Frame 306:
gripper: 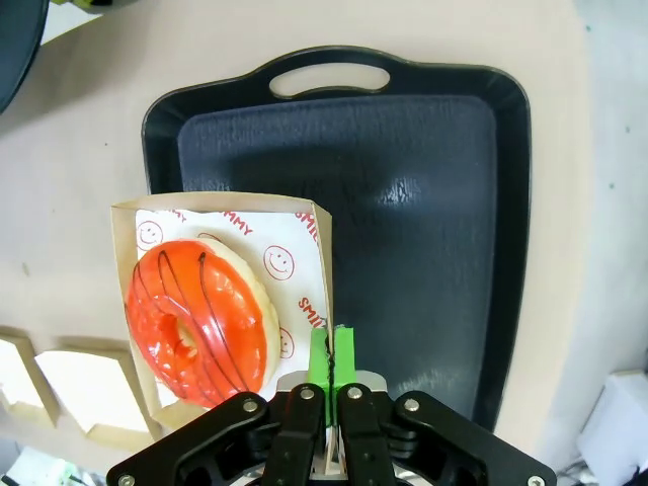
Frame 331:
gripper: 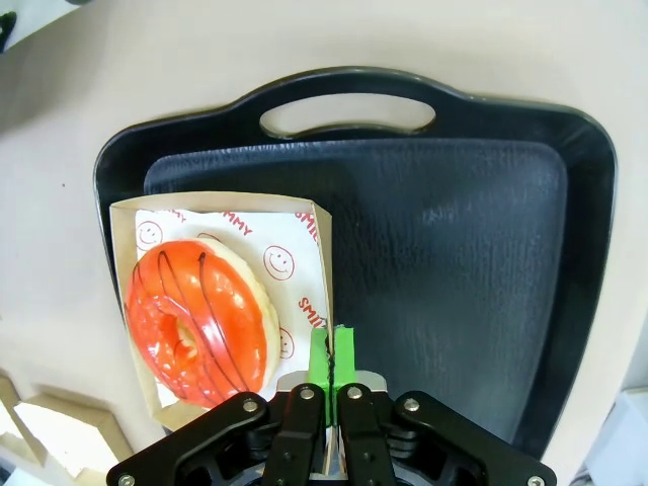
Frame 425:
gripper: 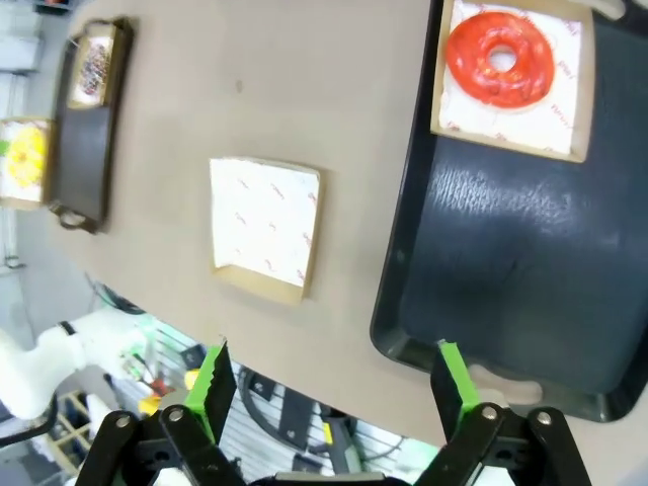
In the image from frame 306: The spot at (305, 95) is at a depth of 251 mm.
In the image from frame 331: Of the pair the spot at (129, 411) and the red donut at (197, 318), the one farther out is the spot at (129, 411).
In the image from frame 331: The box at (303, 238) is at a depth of 157 mm.
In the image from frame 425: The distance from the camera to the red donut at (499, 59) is 246 mm.
